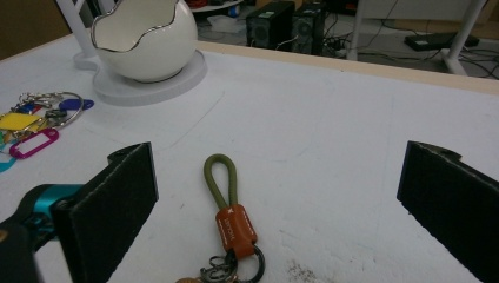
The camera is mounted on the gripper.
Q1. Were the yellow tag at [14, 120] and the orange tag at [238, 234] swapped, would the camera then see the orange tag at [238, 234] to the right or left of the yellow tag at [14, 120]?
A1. left

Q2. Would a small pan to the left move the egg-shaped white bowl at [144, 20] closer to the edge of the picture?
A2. no

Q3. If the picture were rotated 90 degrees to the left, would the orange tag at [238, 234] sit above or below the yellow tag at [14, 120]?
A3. above

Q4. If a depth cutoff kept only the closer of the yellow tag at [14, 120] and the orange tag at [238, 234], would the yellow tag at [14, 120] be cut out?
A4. yes

